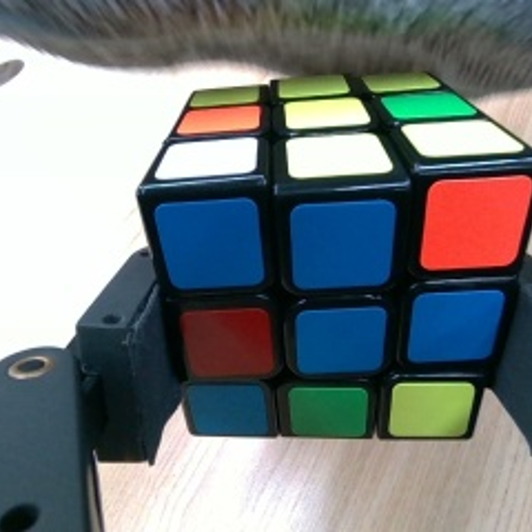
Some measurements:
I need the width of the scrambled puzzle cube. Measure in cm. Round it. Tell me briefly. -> About 6cm across.
